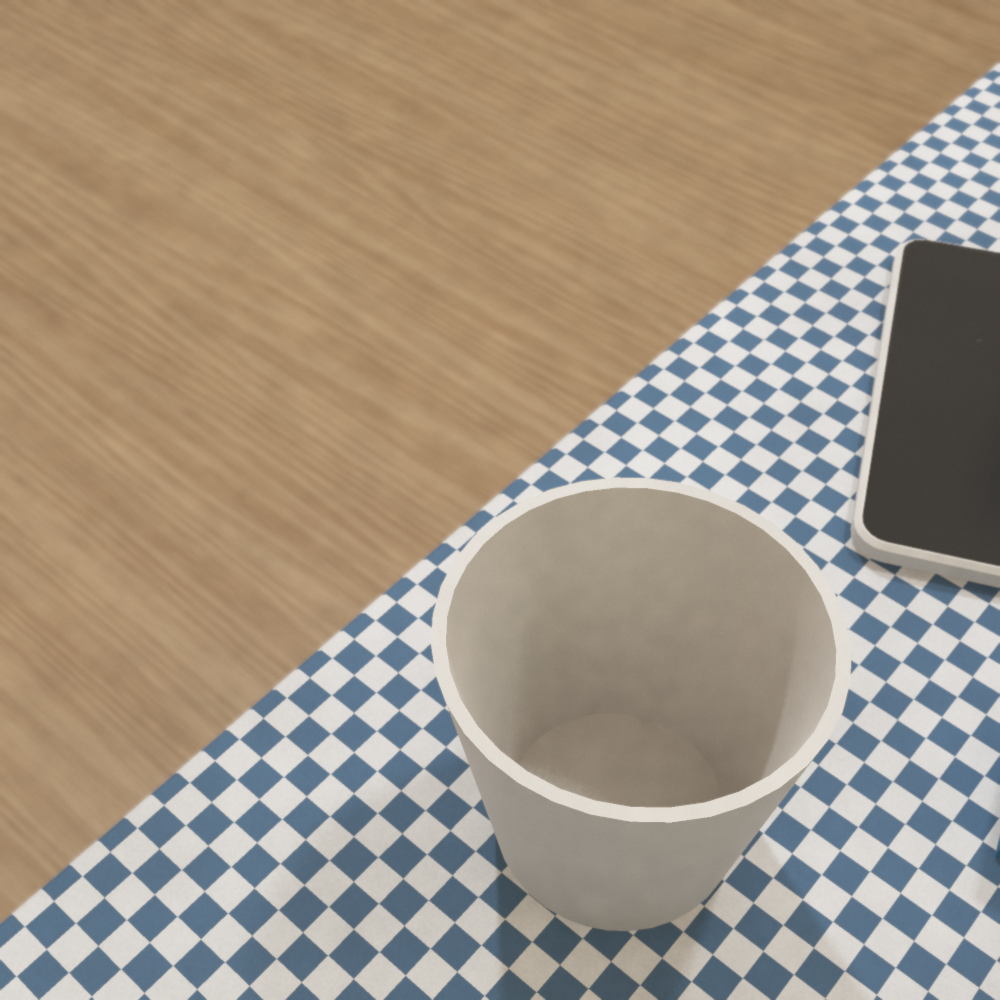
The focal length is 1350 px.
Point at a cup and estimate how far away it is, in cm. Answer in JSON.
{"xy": [635, 689], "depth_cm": 34.5}
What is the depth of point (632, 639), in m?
0.334
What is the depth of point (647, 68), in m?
2.128
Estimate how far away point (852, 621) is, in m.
0.376
